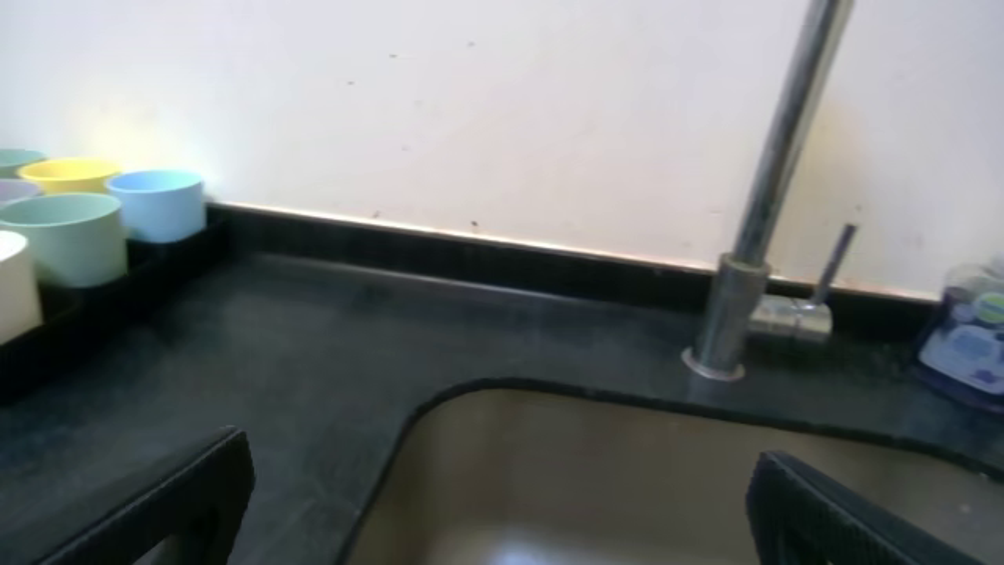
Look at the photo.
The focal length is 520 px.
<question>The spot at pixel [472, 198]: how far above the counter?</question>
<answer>0.082 m</answer>
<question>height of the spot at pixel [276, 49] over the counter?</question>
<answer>0.197 m</answer>
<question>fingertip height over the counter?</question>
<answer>0.166 m</answer>
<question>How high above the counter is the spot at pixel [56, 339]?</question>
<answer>0.028 m</answer>
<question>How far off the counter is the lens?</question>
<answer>0.243 m</answer>
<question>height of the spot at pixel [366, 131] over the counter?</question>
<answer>0.134 m</answer>
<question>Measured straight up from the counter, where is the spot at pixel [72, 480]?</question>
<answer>0.000 m</answer>
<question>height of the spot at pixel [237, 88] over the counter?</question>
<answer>0.161 m</answer>
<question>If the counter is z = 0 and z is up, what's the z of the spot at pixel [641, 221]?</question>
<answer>0.079 m</answer>
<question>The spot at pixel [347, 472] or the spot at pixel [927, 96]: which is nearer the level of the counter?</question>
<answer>The spot at pixel [347, 472]</answer>
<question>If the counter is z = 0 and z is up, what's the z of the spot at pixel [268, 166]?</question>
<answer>0.090 m</answer>
